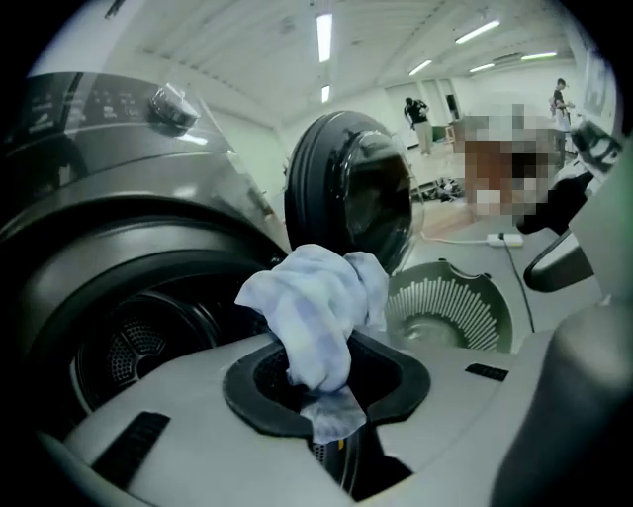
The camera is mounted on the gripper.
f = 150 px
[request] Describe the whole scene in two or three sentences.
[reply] A wide-angle view shows a dark front-loading laundry machine on the left with its round door open, and a crumpled pale-blue cloth at the gripper in the middle. A greenish-grey slotted basket sits to the right of the cloth. Behind them is a bright room with pale walls, ceiling strip lights and people standing in the background, with part of the view pixelated.
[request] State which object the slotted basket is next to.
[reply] The slotted basket is next to the crumpled pale-blue cloth, just to its right in the view.
[request] Give the depth of point x=297, y=288 relative to the camera. (in millimeters)
[reply] 86 millimetres
[request] Between point x=316, y=314 and point x=204, y=261, which is at greater depth?
[reply] point x=204, y=261
[request] What's the depth of the crumpled pale-blue cloth at pixel x=321, y=307 in this frame? (in millimeters)
[reply] 82 millimetres
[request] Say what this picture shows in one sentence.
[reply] The picture shows a robot's-eye view of a pale-blue cloth at a gripper in front of an open front-loading laundry machine, in a brightly lit room.
